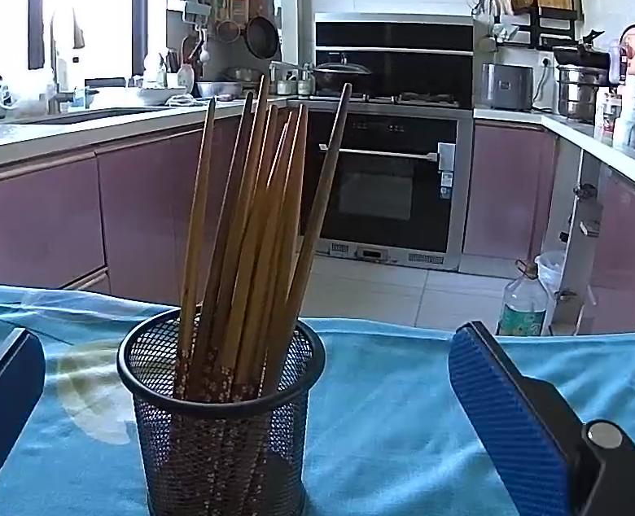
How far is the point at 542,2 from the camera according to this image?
2.34m

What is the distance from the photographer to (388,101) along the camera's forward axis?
2297 millimetres

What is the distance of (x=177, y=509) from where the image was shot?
0.21m

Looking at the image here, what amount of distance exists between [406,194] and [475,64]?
2.884 feet

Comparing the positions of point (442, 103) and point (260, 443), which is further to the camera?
point (442, 103)

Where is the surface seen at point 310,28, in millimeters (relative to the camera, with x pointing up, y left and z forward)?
(1372, 14, 2793)

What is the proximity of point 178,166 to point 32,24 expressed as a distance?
898mm

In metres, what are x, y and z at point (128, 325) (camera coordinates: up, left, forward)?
(-0.060, 0.159, 0.402)

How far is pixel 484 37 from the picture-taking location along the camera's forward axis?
8.244 feet

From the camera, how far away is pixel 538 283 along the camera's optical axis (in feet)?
5.40

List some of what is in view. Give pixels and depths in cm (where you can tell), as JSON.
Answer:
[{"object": "black mesh holder", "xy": [223, 432]}, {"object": "blue flowered tablecloth", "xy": [405, 484], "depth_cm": 26.1}]

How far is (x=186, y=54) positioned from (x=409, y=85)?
121.1 centimetres

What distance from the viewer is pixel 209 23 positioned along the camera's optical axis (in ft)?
8.25

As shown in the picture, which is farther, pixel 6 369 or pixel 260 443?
pixel 260 443

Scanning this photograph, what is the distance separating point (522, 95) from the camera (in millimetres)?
2187

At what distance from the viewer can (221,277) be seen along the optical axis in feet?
0.81

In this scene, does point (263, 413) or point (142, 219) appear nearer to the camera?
point (263, 413)

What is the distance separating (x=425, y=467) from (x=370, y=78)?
259.2 cm
